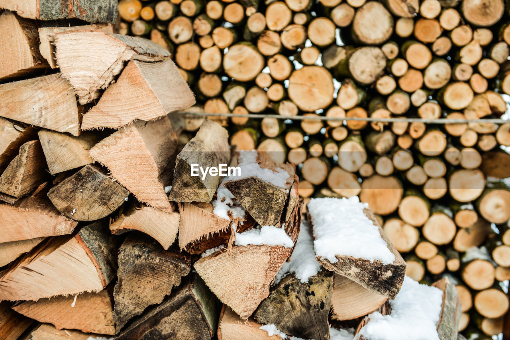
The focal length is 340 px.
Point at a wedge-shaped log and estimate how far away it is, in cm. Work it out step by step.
Location: (99, 58)
Endpoints: (57, 65), (167, 50)
Size in pixels = sqrt((167 - 57)^2 + (65 - 50)^2) = 111 px
True size: about 17.0 cm
Depth = focal length * true size / size in pixels = 340 * 17.0 / 111 = 52.1 cm
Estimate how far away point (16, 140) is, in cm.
56.6
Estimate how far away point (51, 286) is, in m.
0.60
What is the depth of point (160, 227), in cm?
57.0
